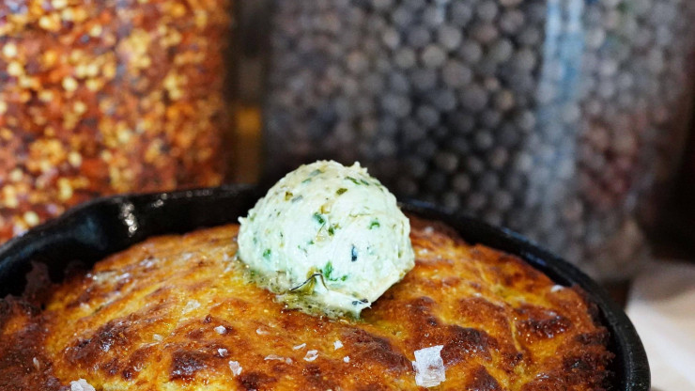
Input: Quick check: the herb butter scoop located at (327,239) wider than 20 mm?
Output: yes
